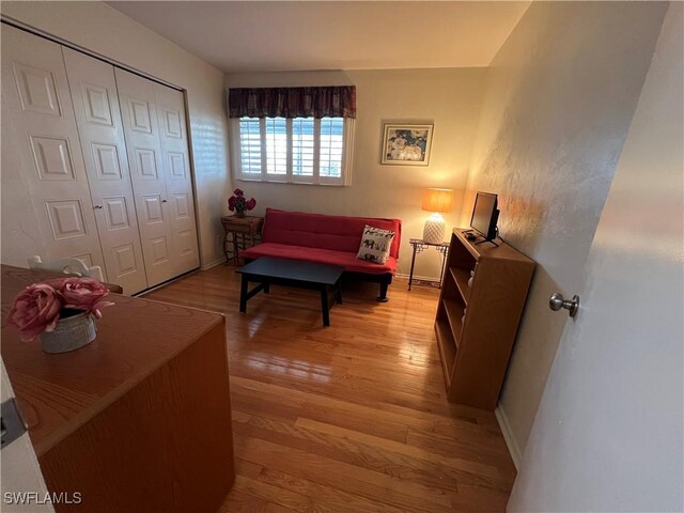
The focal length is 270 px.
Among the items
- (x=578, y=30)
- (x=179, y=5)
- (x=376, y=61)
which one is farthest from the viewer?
(x=376, y=61)

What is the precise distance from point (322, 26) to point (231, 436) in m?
2.97

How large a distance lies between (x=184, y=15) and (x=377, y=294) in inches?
122

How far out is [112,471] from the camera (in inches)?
25.2

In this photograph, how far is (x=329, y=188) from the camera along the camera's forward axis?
3686mm

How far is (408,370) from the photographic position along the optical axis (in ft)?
6.32

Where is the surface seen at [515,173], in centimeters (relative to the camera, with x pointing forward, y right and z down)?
(183, 116, -55)

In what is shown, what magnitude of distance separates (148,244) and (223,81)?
235cm

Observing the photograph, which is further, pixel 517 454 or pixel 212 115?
pixel 212 115

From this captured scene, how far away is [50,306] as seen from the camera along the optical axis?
0.66 m

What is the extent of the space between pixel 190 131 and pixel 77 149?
1.25 meters

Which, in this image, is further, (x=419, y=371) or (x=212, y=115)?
(x=212, y=115)

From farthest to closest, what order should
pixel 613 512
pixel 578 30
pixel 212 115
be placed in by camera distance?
1. pixel 212 115
2. pixel 578 30
3. pixel 613 512

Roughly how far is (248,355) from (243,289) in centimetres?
73

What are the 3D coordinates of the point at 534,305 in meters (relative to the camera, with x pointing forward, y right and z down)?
(1.37, 0.96, 0.24)

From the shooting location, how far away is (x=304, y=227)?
11.7ft

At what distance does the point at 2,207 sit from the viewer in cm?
175

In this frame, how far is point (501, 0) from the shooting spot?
1874 millimetres

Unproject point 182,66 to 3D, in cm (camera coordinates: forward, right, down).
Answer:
(298, -174, -207)

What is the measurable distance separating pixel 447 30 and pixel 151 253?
11.6 ft

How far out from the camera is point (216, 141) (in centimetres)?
364

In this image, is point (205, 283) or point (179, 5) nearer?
point (179, 5)

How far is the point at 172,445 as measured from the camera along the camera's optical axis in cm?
81
